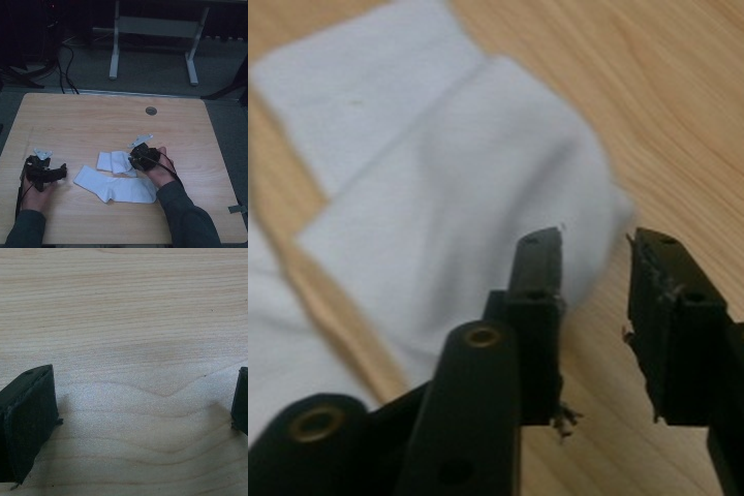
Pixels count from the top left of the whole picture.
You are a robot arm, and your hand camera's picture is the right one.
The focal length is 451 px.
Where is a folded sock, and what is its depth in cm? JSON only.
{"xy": [455, 207], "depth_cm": 13.1}
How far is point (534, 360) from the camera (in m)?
0.076
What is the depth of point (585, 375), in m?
0.136
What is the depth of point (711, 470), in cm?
13.2
